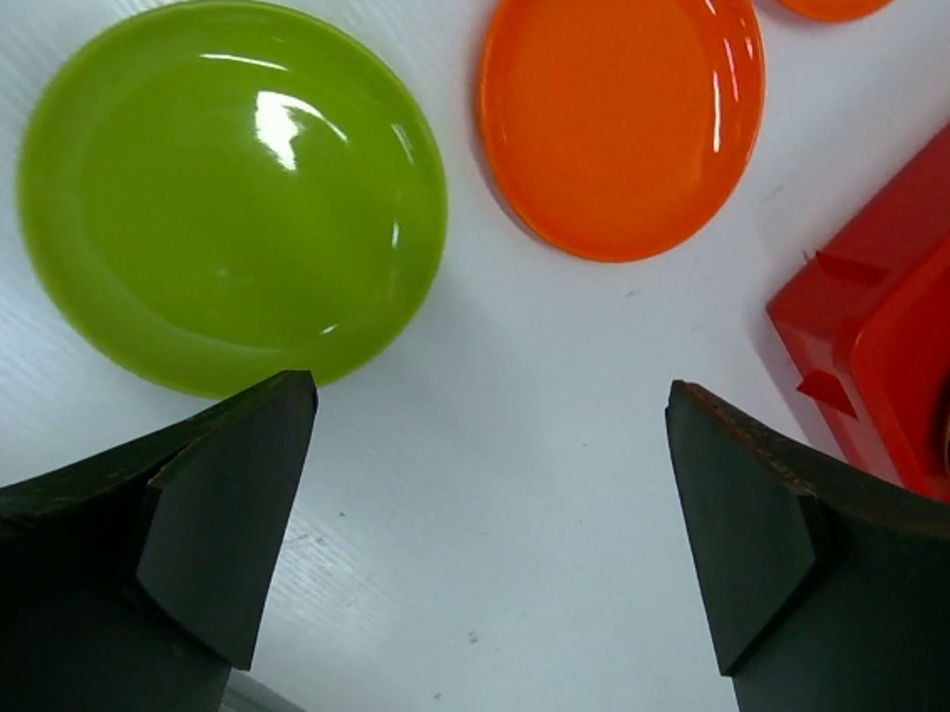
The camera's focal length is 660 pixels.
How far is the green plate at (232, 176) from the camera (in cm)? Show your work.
Actual size ≈ 14.8 cm
Edges: (22, 224), (442, 167)
Size in pixels = √((442 - 22)² + (224 - 167)²) = 424 px
Depth = focal length × actual size / size in pixels = 660 × 14.8 / 424 = 23.0 cm
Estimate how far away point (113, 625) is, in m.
0.077
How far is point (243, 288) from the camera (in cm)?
26.1
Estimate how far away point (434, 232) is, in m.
0.277
